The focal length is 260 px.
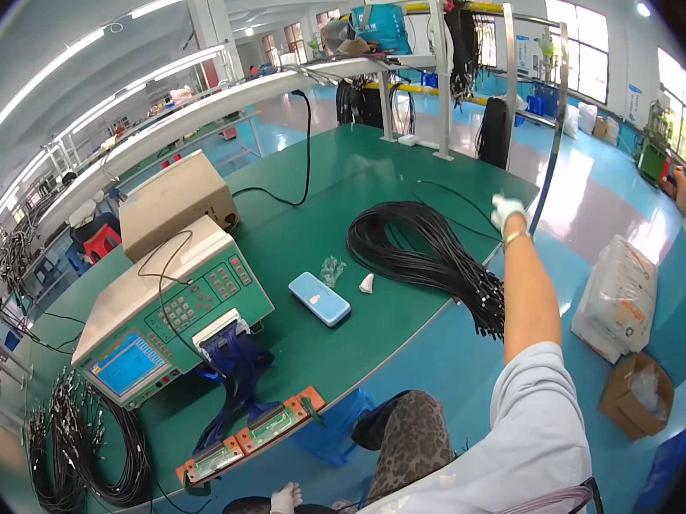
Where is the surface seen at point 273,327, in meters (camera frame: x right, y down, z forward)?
(-0.156, 0.160, 0.568)

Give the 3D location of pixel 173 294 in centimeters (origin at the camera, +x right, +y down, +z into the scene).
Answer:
(-28.0, 6.2, 36.8)

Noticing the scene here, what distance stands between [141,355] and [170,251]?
282 millimetres

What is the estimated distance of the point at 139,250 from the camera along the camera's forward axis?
64.7 centimetres

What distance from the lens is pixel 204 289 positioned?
1.321 ft

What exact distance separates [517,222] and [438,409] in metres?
0.459

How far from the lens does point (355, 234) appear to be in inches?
28.65

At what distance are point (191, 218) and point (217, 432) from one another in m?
0.642

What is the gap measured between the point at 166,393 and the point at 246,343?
0.272m

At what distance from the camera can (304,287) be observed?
604 mm

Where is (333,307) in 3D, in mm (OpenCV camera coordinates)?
(-20, 108, 552)

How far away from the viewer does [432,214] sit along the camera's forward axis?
0.728 meters

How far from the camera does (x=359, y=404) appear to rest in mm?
712

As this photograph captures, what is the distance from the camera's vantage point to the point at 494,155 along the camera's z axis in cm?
105.9

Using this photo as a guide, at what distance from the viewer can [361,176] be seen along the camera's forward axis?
1.017 m

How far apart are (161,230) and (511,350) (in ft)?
2.988

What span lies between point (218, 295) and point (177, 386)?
0.254 metres

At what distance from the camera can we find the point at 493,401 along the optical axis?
259 millimetres
